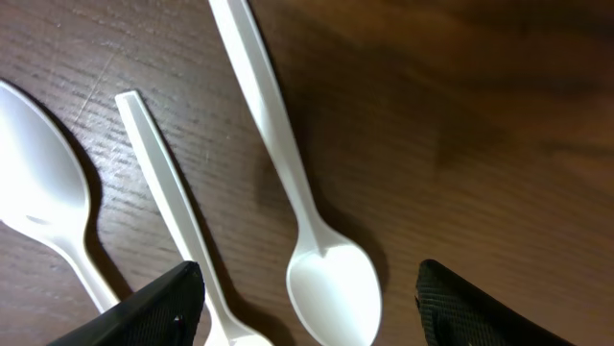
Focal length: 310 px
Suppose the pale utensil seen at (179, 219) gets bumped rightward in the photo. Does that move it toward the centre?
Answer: yes
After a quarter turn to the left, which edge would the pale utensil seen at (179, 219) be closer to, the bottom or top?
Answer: bottom
